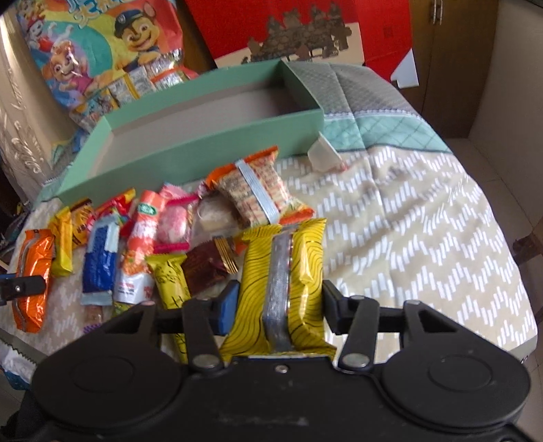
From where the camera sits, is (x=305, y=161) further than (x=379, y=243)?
Yes

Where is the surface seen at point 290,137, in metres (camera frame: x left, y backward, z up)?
(-0.022, -0.290, 0.098)

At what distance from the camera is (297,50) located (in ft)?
1.653

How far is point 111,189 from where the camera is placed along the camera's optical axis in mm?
290

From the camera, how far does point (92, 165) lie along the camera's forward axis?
371 mm

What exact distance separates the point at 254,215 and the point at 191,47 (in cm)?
50.6

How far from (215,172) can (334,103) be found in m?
0.250

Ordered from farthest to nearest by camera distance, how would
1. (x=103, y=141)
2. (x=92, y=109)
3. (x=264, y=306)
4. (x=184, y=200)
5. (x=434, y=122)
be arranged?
(x=434, y=122) → (x=92, y=109) → (x=103, y=141) → (x=184, y=200) → (x=264, y=306)

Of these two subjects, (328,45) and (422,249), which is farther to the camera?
(328,45)

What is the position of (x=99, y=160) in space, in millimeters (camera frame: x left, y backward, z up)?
(326, -395, 115)

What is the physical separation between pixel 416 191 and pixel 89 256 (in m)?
0.359

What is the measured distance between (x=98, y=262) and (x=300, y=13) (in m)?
0.593

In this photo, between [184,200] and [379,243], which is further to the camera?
[184,200]

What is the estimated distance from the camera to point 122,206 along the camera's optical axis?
0.271 m

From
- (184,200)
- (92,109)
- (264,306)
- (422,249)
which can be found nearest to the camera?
(264,306)

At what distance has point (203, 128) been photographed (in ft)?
1.272

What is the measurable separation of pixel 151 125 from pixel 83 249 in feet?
0.922

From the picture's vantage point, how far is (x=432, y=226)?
218mm

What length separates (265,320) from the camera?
0.346 ft

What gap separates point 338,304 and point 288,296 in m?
0.025

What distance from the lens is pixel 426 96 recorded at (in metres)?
0.831

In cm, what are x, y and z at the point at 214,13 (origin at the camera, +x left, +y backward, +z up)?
(12.8, -40.9, 44.7)

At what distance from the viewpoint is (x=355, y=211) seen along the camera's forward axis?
0.795 feet
